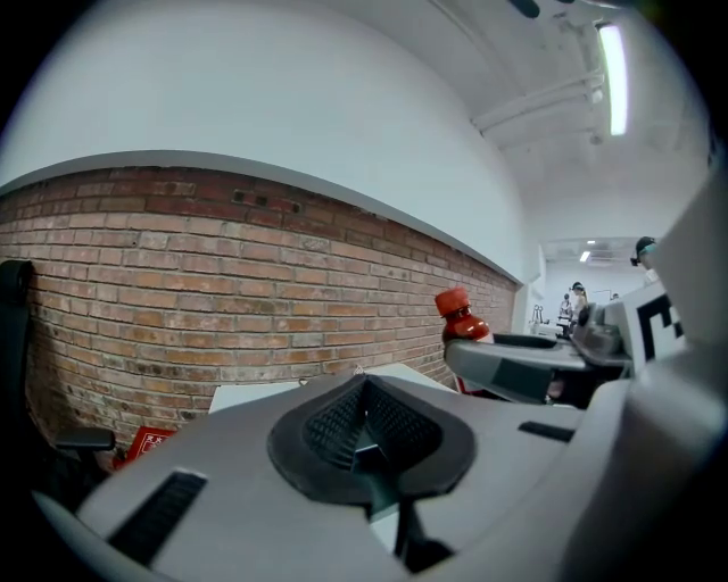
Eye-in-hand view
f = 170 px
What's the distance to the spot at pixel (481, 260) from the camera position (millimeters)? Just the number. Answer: 1172
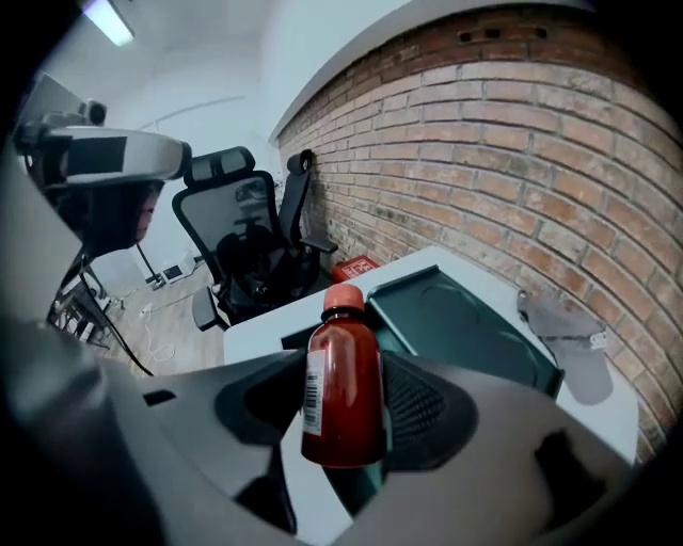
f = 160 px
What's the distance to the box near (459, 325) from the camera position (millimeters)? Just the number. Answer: 167
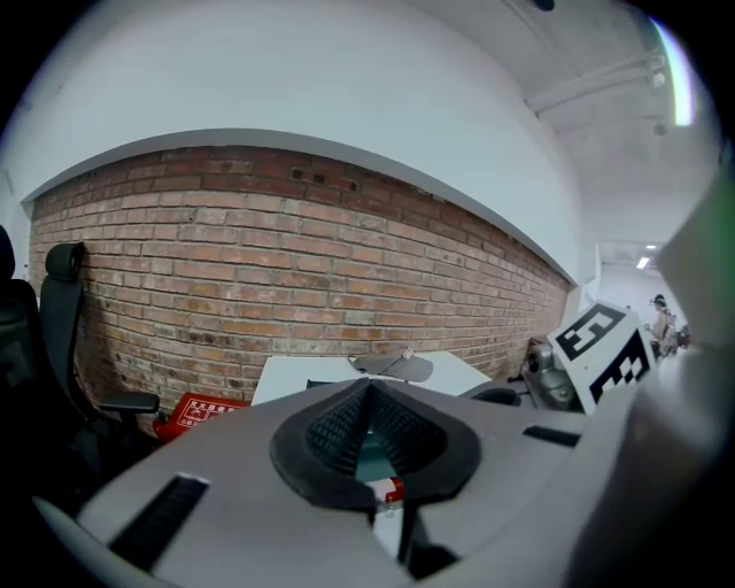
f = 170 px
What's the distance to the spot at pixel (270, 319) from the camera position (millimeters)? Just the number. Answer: 534
